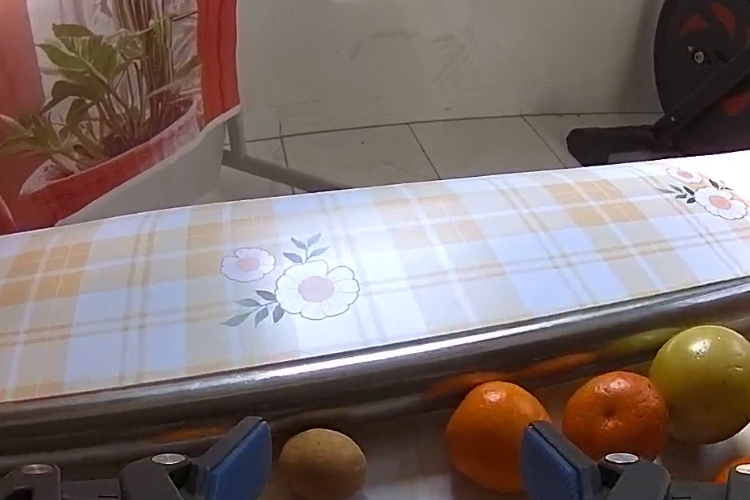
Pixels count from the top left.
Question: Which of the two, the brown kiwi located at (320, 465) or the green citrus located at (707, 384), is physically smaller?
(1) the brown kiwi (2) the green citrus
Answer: 1

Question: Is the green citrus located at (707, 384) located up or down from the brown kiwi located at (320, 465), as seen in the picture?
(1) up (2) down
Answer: 1

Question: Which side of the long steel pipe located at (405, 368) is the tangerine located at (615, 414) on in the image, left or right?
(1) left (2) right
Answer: 2

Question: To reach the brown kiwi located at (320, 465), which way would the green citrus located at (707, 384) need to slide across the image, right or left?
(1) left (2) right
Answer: 1

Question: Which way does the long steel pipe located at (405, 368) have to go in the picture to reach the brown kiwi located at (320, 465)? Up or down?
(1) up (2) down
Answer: 2

